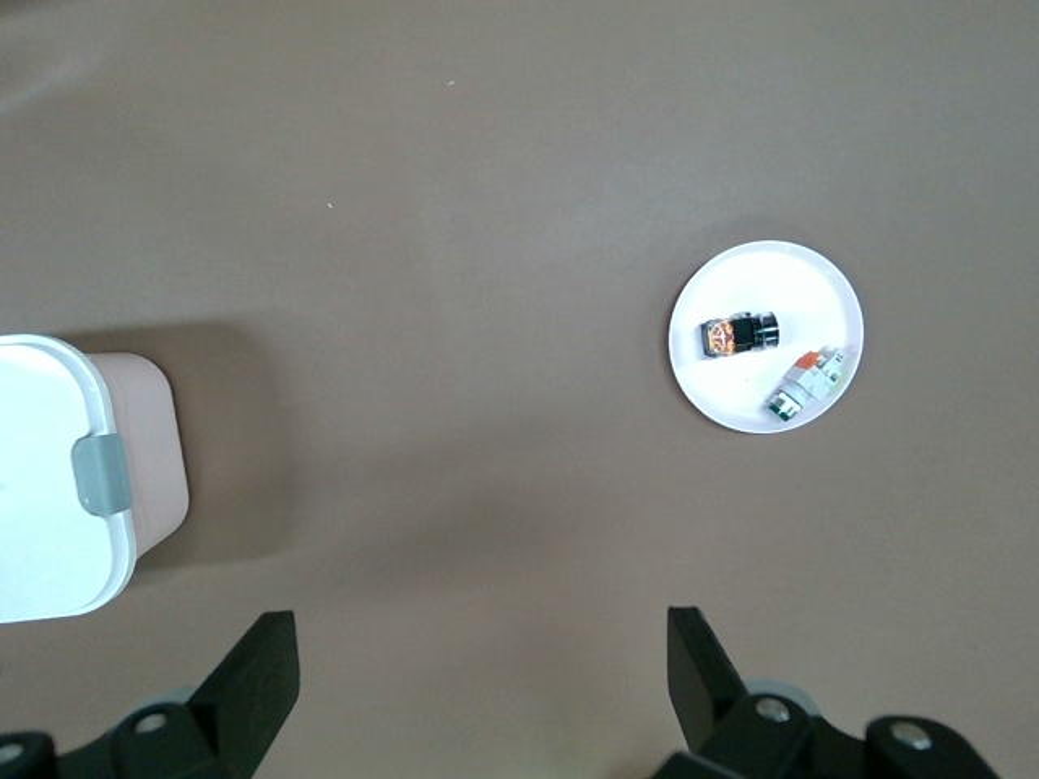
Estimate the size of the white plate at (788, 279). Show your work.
Physical span ≈ 18.5 cm
Opposite edges: (697, 406), (835, 268)
Span in the image = sqrt((835 - 697)^2 + (406 - 268)^2) = 195 px
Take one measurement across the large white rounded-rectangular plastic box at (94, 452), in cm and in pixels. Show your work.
Physical span ≈ 21.2 cm
Opposite edges: (94, 356), (94, 609)
Span in the image = 609 - 356 = 253 px
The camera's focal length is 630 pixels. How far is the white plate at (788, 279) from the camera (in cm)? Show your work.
Distance = focal length * physical span / span in the image = 630 * 18.5 / 195 = 59.8 cm
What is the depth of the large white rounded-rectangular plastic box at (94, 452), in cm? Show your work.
Distance = focal length * physical span / span in the image = 630 * 21.2 / 253 = 52.8 cm
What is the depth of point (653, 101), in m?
0.60
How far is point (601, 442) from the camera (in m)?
0.64
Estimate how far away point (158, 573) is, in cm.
67.9
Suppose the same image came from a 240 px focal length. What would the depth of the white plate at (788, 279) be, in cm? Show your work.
Distance = focal length * physical span / span in the image = 240 * 18.5 / 195 = 22.8 cm
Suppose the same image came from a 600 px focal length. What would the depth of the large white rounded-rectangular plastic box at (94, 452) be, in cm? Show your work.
Distance = focal length * physical span / span in the image = 600 * 21.2 / 253 = 50.3 cm
